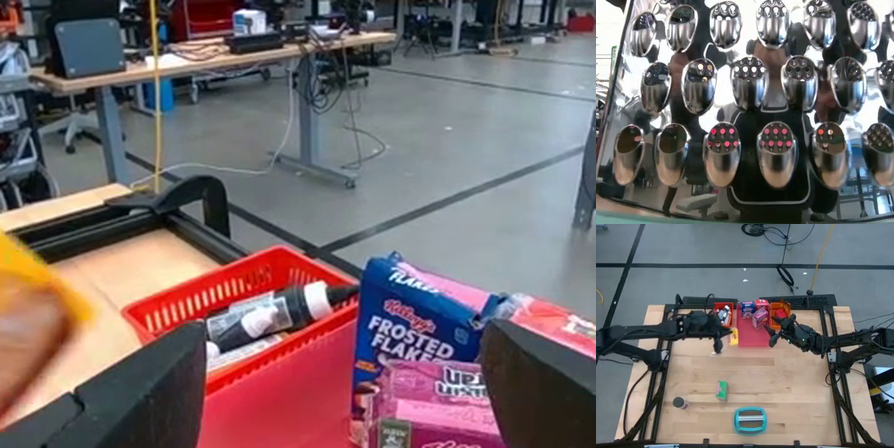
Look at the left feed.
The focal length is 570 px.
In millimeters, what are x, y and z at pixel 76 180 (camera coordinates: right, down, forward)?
(-1209, -231, 3058)

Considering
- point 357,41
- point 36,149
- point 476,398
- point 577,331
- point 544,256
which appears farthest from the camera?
point 357,41

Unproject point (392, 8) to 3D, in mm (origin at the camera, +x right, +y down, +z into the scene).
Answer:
(1077, -2467, 6582)

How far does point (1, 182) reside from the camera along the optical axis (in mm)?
2036

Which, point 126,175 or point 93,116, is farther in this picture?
point 93,116

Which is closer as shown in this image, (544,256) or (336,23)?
(544,256)

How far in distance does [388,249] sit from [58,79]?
143.4 cm

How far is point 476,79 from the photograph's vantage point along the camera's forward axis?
5.450m

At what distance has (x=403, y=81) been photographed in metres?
5.406

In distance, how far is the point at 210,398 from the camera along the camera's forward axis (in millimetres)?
311

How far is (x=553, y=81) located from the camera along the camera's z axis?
5281 mm

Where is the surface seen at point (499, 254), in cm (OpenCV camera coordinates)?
(82.4, 12.8, 233.1)

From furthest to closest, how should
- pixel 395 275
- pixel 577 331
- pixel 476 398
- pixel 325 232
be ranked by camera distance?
1. pixel 325 232
2. pixel 395 275
3. pixel 577 331
4. pixel 476 398

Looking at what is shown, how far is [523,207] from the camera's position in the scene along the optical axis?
2.766 metres

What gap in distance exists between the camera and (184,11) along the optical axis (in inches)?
178.69

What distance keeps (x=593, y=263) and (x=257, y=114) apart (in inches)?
113.21

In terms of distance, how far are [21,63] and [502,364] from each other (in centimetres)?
216.1

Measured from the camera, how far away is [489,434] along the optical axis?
0.651ft

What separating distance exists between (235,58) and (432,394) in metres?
2.334

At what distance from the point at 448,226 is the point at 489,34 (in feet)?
15.333

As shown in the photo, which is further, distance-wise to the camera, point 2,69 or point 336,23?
point 336,23

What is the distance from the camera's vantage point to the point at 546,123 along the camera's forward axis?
406.5cm

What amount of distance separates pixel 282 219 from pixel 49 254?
2.134m
